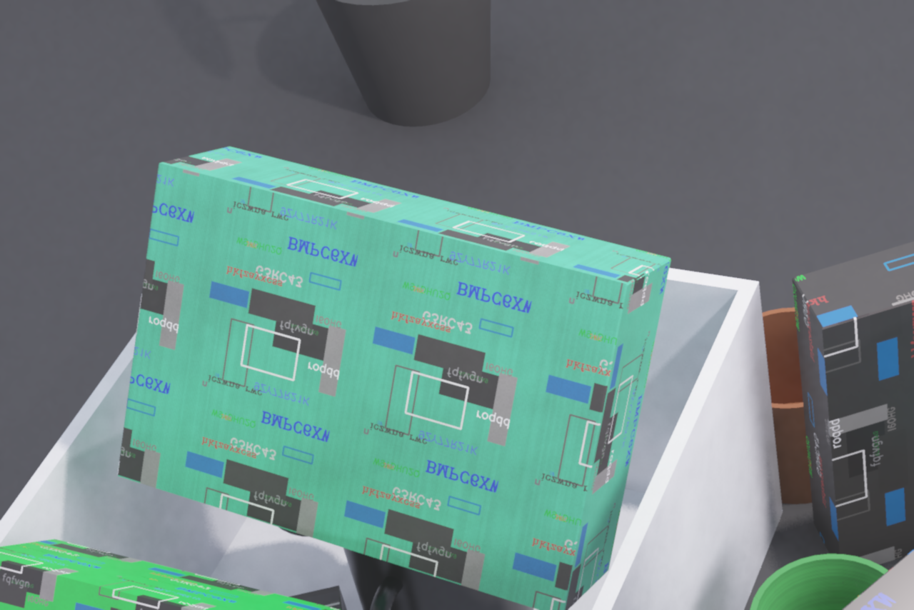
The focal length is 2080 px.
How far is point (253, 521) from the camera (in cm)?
118.8
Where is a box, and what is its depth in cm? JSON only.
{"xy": [390, 372], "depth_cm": 91.7}
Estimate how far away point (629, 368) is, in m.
0.908
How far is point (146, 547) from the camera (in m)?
1.095
